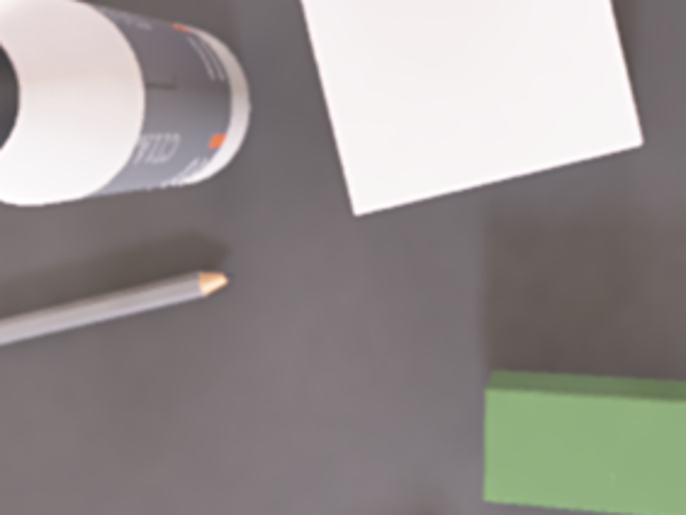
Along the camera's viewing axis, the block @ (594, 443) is 284 mm out.
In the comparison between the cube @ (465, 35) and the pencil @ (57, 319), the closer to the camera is the cube.
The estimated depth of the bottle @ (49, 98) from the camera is 216 mm.
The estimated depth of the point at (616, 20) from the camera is 293 mm.
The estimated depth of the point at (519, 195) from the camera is 304 mm.
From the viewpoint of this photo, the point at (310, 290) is 322 mm away.
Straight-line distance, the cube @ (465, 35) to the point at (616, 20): 73 mm.
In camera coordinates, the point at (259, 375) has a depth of 329 mm.
